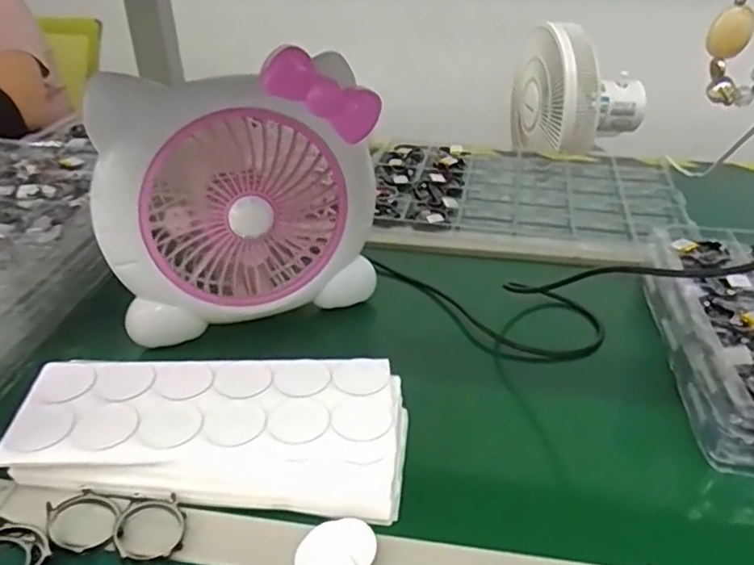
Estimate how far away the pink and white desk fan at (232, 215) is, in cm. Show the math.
Endpoints: (277, 47), (277, 314)
Actual span: about 25.3 cm
Span in the image = 314 - 47 = 267 px
Focal length: about 620 px
Distance = focal length * actual span / span in the image = 620 * 25.3 / 267 = 58.7 cm
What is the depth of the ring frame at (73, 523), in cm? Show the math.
Endpoints: (46, 515), (119, 515)
Actual span: about 5.1 cm
Span in the image = 119 - 46 = 73 px
Distance = focal length * actual span / span in the image = 620 * 5.1 / 73 = 43.3 cm
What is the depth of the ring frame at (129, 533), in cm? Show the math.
Endpoints: (113, 528), (185, 528)
Actual span: about 5.1 cm
Span in the image = 185 - 113 = 72 px
Distance = focal length * actual span / span in the image = 620 * 5.1 / 72 = 43.9 cm
